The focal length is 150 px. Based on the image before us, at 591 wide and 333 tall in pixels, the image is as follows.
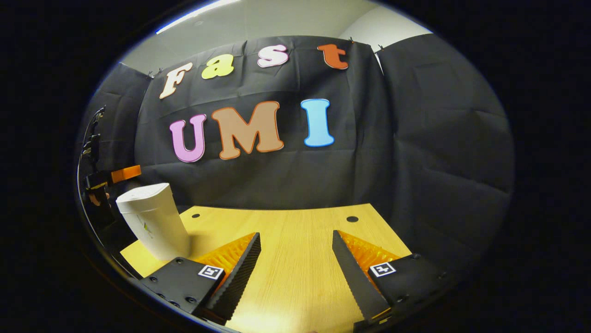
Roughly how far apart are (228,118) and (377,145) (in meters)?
0.85

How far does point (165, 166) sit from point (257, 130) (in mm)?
668

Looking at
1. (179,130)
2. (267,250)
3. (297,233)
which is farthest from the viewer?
(179,130)

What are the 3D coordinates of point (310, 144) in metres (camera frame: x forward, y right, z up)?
(0.764, 0.105, 0.212)

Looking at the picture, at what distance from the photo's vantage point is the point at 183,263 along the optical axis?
2.68 inches

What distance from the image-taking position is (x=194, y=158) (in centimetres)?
77.3

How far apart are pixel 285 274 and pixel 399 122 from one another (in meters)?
0.99

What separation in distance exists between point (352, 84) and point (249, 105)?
601 mm

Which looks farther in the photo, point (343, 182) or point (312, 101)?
point (343, 182)

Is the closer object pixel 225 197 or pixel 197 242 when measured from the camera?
pixel 197 242

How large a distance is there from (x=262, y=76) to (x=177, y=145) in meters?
0.69

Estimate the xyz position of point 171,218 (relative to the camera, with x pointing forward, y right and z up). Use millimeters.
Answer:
(378, -399, -145)

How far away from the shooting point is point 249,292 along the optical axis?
0.28 m

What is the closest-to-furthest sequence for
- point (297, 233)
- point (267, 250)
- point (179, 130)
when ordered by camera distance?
1. point (267, 250)
2. point (297, 233)
3. point (179, 130)

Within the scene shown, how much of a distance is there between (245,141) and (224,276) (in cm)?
78.3

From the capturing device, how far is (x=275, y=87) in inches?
26.50

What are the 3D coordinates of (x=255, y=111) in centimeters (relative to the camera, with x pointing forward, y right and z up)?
(71.2, -18.5, 41.4)

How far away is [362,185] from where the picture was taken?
80.7 centimetres

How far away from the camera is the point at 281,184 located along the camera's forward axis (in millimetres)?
832

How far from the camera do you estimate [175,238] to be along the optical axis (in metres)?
0.37

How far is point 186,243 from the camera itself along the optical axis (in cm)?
44.5

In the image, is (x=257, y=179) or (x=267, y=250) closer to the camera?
(x=267, y=250)

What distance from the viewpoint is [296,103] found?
703 mm
